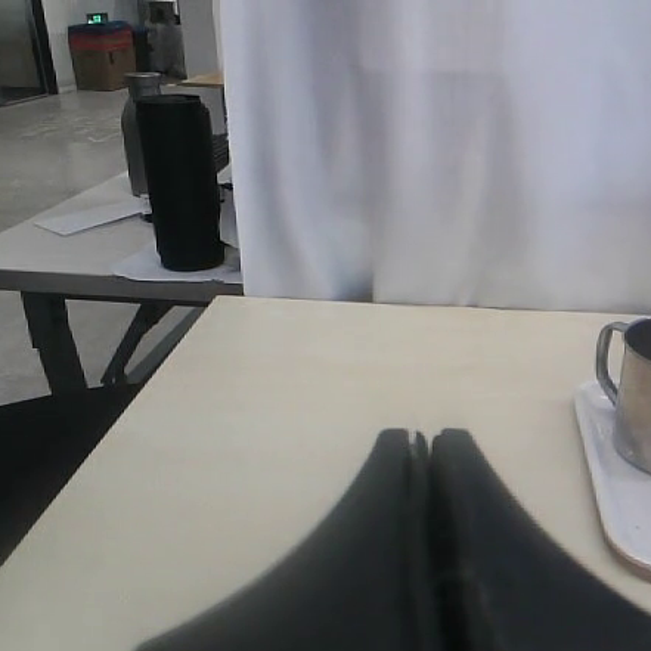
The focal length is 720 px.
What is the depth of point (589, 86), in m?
0.65
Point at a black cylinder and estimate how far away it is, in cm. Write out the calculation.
Position in the image: (173, 121)
Edges: (170, 95), (193, 271)
Size in pixels = √((193 - 170)² + (271 - 95)²) = 177 px
Physical size ≈ 20.0 cm
Depth = focal length × physical size / size in pixels = 720 × 20.0 / 177 = 81.4 cm
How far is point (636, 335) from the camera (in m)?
0.53
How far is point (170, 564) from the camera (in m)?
0.42
